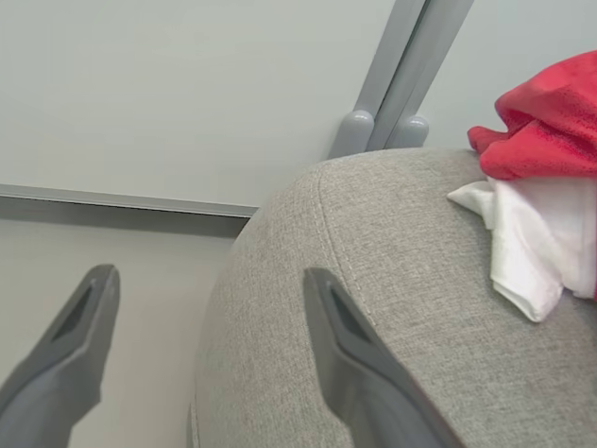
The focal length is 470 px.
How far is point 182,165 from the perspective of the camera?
1.903 feet

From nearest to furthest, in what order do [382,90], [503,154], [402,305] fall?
[402,305] < [503,154] < [382,90]

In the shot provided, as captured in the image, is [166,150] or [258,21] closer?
[258,21]

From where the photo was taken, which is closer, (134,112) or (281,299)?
(281,299)

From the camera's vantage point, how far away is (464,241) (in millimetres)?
234

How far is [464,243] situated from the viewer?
233mm

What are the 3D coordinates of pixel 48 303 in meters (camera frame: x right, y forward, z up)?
(-0.304, 0.518, -0.098)

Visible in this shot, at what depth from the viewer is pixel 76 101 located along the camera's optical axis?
491 millimetres

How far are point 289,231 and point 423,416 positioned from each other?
198mm

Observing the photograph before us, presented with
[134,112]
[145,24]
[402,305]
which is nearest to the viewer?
[402,305]

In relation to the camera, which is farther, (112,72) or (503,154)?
(112,72)

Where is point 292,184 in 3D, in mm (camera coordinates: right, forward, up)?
(-5, 308, 25)

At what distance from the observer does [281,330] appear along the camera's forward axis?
0.754 ft

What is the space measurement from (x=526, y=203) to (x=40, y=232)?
592 millimetres

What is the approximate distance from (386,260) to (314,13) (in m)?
0.353

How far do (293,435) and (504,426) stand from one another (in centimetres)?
7.8

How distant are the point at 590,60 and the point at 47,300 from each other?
0.546 m

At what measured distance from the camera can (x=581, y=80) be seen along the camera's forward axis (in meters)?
0.223

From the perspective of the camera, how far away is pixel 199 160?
1.902 ft

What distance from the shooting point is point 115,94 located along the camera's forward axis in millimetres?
497

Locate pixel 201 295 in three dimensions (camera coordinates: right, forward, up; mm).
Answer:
(-127, 601, -95)

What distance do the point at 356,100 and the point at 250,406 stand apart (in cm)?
42.6

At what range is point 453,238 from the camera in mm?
235
